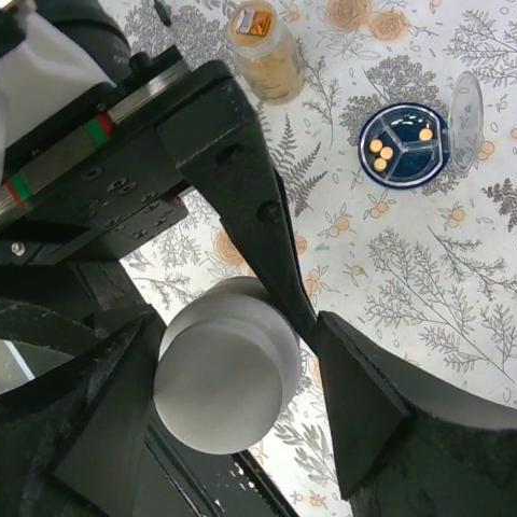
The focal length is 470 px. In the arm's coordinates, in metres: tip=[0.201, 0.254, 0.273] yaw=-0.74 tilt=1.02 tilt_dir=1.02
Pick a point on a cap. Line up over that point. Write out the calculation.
Cap: pixel (226, 377)
Going straight down, the gripper lands at: (237, 321)
Offset right in the picture ≈ 0.000 m
Offset up in the picture ≈ -0.016 m
Picture right, in the arm's axes = (cos(yaw), sin(yaw)) = (cos(-0.74), sin(-0.74)) = (0.738, -0.674)
Picture up, in the arm's axes = (-sin(yaw), cos(yaw)) = (0.674, 0.738)
Move = offset right × picture right + offset up × picture up = 0.000 × (0.738, -0.674) + (-0.016) × (0.674, 0.738) = (-0.011, -0.012) m
Target = tip + move = (0.201, 0.254) + (-0.011, -0.012) = (0.190, 0.242) m
Distance to move = √((-0.011)² + (-0.012)²) = 0.016 m
Already lined up (within 0.02 m)? 0.016 < 0.02, so yes
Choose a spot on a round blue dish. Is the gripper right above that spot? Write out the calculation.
Round blue dish: pixel (425, 162)
Going straight down, the gripper lands at: (237, 321)
Offset right in the picture ≈ 0.079 m
Offset up in the picture ≈ 0.129 m
Picture right, in the arm's axes = (cos(yaw), sin(yaw)) = (cos(-0.74), sin(-0.74)) = (0.738, -0.674)
Picture up, in the arm's axes = (-sin(yaw), cos(yaw)) = (0.674, 0.738)
Move = offset right × picture right + offset up × picture up = 0.079 × (0.738, -0.674) + 0.129 × (0.674, 0.738) = (0.145, 0.042) m
Target = tip + move = (0.201, 0.254) + (0.145, 0.042) = (0.346, 0.296) m
Distance to move = √(0.145² + 0.042²) = 0.151 m
Lined up (within 0.02 m)? 0.151 ≥ 0.02, so no
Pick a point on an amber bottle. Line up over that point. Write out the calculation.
Amber bottle: pixel (266, 49)
Going straight down, the gripper lands at: (237, 321)
Offset right in the picture ≈ -0.035 m (measured in the arm's xy plane; from this camera angle, the point appears right of the landing spot)
Offset up in the picture ≈ 0.205 m
Picture right, in the arm's axes = (cos(yaw), sin(yaw)) = (cos(-0.74), sin(-0.74)) = (0.738, -0.674)
Picture up, in the arm's axes = (-sin(yaw), cos(yaw)) = (0.674, 0.738)
Move = offset right × picture right + offset up × picture up = -0.035 × (0.738, -0.674) + 0.205 × (0.674, 0.738) = (0.112, 0.175) m
Target = tip + move = (0.201, 0.254) + (0.112, 0.175) = (0.313, 0.429) m
Distance to move = √(0.112² + 0.175²) = 0.208 m
Already lined up (within 0.02 m)? 0.208 ≥ 0.02, so no
